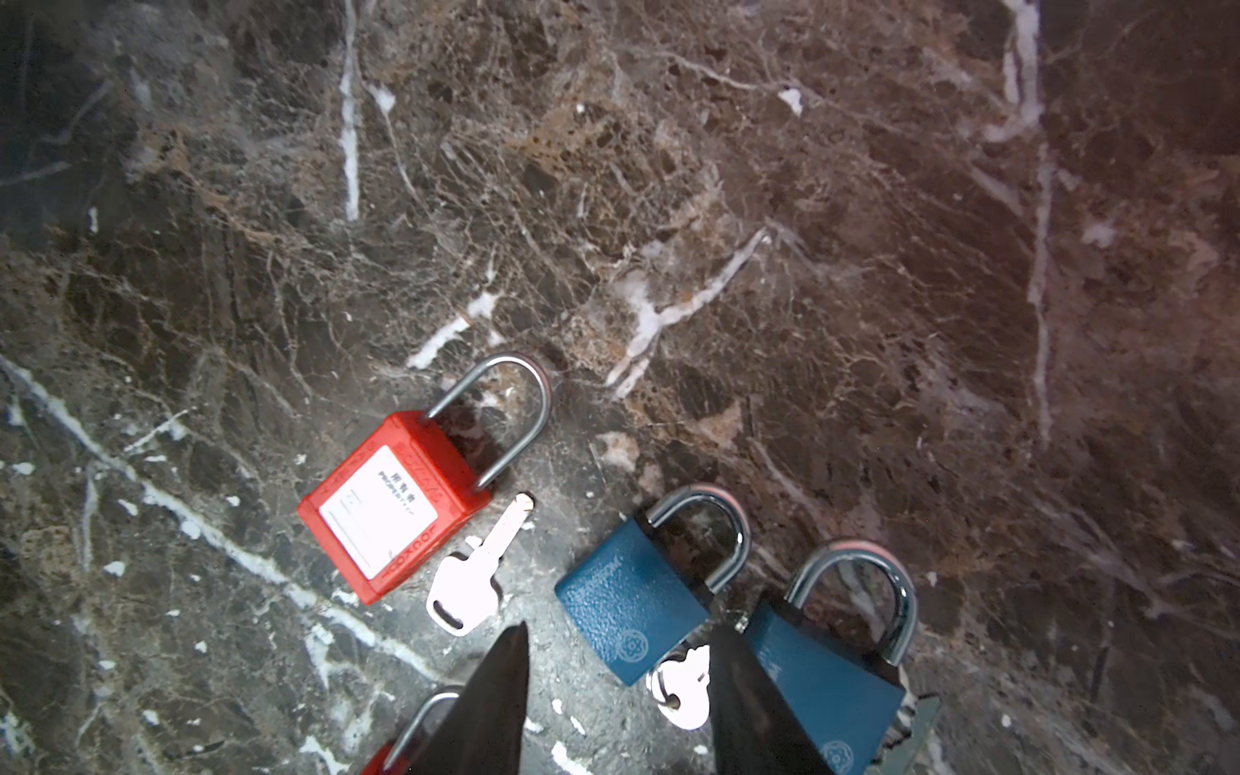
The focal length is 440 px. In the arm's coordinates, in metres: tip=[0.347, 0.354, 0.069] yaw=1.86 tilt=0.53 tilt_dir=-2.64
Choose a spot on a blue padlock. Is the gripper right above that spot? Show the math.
Blue padlock: at (638, 598)
Spot straight below the gripper: (626, 581)
Gap right in the image ≈ 0.004 m
Gap up in the image ≈ -0.004 m
Image right, in the arm's axes = (cos(yaw), sin(yaw)) = (cos(1.86), sin(1.86)) = (-0.285, 0.958)
Image up, in the arm's axes = (-sin(yaw), cos(yaw)) = (-0.958, -0.285)
Move = gap right · image right + gap up · image up = 0.004 · (-0.285, 0.958) + (-0.004) · (-0.958, -0.285) = (0.003, 0.005) m
Goal = tip + move = (0.347, 0.354) + (0.003, 0.005) = (0.350, 0.359) m
Distance to move = √(0.003² + 0.005²) = 0.006 m
Lined up (within 0.02 m)? 0.006 < 0.02, so yes
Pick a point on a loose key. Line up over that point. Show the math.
Loose key: at (470, 577)
Spot straight below the gripper: (626, 581)
Gap right in the image ≈ -0.056 m
Gap up in the image ≈ -0.005 m
Image right, in the arm's axes = (cos(yaw), sin(yaw)) = (cos(1.86), sin(1.86)) = (-0.285, 0.958)
Image up, in the arm's axes = (-sin(yaw), cos(yaw)) = (-0.958, -0.285)
Move = gap right · image right + gap up · image up = -0.056 · (-0.285, 0.958) + (-0.005) · (-0.958, -0.285) = (0.021, -0.052) m
Goal = tip + move = (0.347, 0.354) + (0.021, -0.052) = (0.368, 0.302) m
Distance to move = √(0.021² + (-0.052)²) = 0.056 m
Lined up already (within 0.02 m)? 0.056 ≥ 0.02, so no
